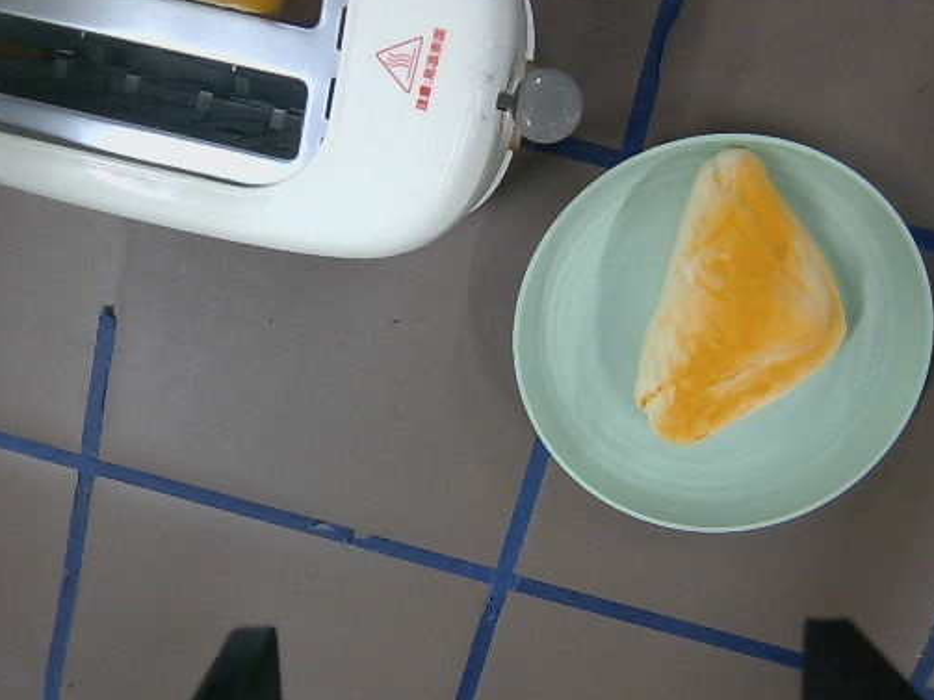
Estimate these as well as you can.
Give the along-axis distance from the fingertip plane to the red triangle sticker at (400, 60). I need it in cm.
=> 12.2
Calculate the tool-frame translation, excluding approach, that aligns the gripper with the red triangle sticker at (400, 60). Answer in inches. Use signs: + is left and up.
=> 1.4, 5.2
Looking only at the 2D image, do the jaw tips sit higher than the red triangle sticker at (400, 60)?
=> no
